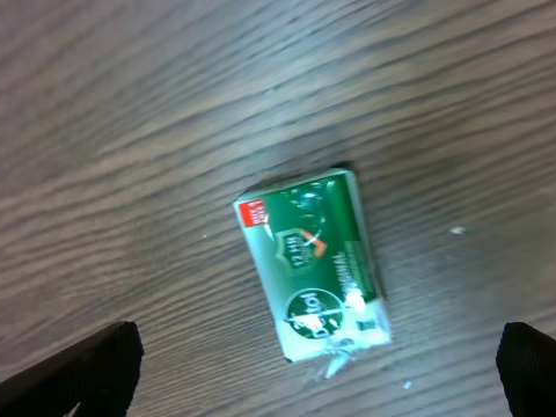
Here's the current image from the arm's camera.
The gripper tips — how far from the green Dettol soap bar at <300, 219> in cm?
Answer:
7.5cm.
